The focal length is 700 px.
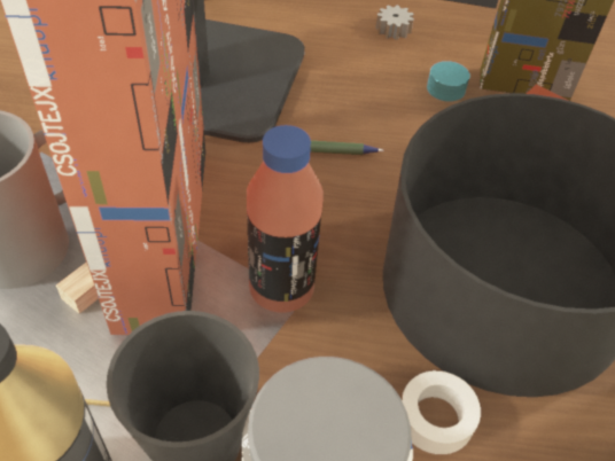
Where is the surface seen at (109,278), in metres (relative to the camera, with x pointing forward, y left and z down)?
(0.460, 0.132, 0.032)

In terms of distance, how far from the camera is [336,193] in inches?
24.43

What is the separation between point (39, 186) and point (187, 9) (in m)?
0.165

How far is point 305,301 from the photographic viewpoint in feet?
1.769

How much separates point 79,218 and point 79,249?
6.39 inches

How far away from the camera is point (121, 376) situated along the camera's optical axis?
0.406 meters

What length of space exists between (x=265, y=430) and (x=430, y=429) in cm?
16.8

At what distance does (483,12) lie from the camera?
2.672 ft

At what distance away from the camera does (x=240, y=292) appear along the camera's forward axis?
1.793ft

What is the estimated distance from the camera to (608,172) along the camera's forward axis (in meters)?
0.549

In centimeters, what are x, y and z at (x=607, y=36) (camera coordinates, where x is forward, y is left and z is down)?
(79.4, -33.6, -21.8)

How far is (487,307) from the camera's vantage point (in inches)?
17.06

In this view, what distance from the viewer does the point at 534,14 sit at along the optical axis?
2.136ft

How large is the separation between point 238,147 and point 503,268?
0.263 m

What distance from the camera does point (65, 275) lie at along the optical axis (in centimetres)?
54.9

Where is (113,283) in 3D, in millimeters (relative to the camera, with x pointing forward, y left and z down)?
(466, 131, 36)
